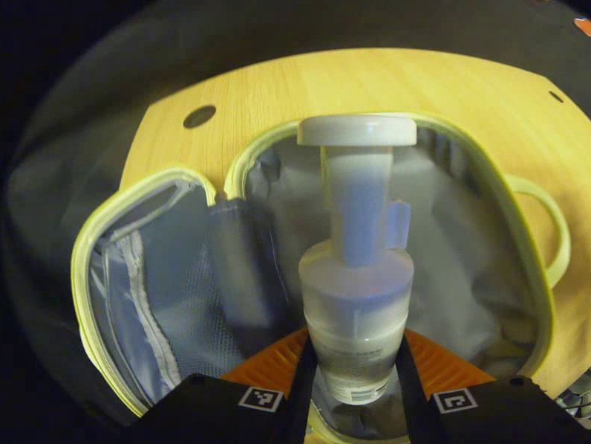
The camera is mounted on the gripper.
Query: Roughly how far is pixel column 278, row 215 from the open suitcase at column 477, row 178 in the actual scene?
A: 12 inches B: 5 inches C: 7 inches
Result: C: 7 inches
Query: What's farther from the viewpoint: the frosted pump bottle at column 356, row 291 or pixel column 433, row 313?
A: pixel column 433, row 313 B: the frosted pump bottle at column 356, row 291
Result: A: pixel column 433, row 313
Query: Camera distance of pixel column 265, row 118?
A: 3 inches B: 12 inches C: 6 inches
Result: B: 12 inches
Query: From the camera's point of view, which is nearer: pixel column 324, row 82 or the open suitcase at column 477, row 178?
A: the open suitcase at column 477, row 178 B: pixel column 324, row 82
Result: A: the open suitcase at column 477, row 178
